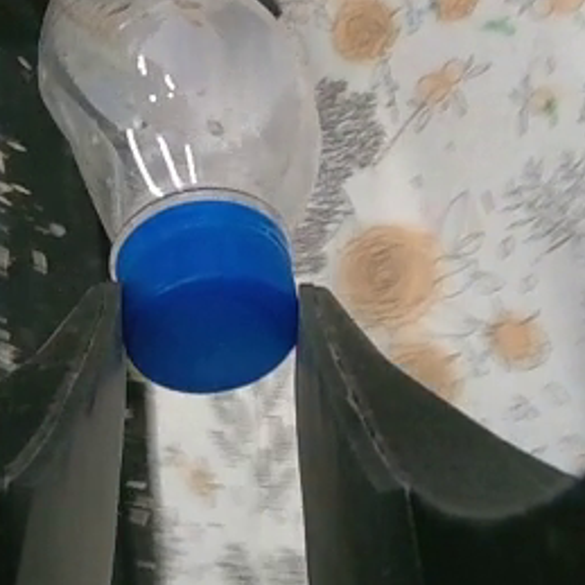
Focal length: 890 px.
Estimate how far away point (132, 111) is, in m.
0.168
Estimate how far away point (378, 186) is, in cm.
35.5
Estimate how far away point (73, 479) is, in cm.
7.6
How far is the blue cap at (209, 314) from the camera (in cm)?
14.9
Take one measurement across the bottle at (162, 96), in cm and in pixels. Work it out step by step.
Real size: about 5.2 cm
Opposite edges: (61, 130), (297, 52)
Apparent size = sqrt((297 - 61)^2 + (130 - 52)^2) = 249 px
